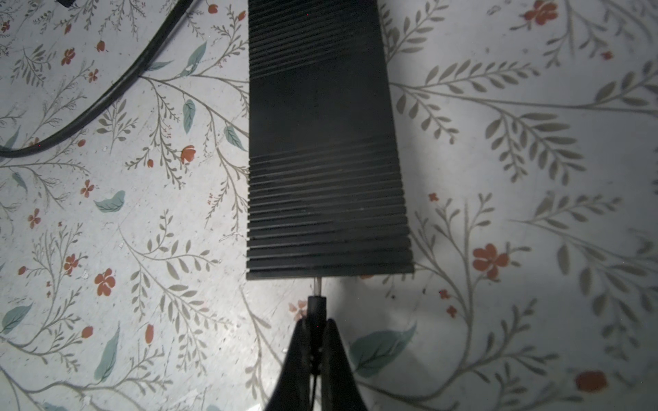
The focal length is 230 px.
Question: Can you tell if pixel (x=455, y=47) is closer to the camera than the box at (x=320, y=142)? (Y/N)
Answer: N.

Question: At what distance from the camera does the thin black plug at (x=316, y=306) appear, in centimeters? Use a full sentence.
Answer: Relative to the camera, the thin black plug at (x=316, y=306) sits at a depth of 8.9 cm.

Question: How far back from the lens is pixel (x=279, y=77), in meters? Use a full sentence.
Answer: Relative to the camera, pixel (x=279, y=77) sits at a depth of 0.109 m.

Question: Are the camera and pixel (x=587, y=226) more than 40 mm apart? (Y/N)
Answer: Y.

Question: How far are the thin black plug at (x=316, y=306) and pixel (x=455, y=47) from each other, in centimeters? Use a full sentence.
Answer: The real-world distance between the thin black plug at (x=316, y=306) and pixel (x=455, y=47) is approximately 13.5 cm.

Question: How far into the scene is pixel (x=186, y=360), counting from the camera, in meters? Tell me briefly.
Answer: Pixel (x=186, y=360) lies at roughly 0.124 m from the camera.

